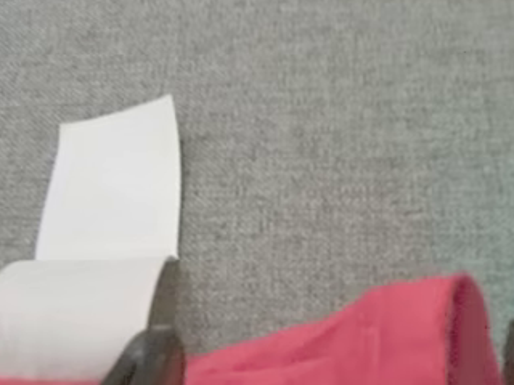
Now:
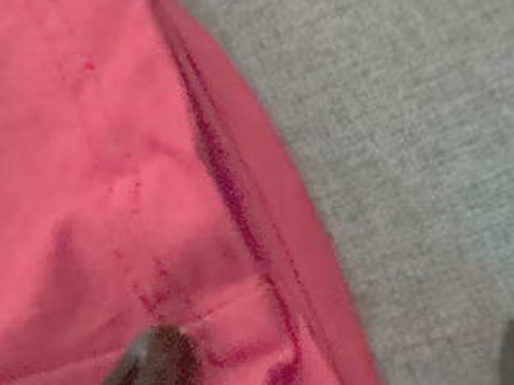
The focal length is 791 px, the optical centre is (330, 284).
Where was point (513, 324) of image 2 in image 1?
moved
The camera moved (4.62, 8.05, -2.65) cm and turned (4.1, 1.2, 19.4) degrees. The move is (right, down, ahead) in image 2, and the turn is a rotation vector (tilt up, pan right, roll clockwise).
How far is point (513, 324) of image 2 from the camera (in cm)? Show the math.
In image 1: it moved, so can't triangulate
Estimated depth ≈ 9.5 cm
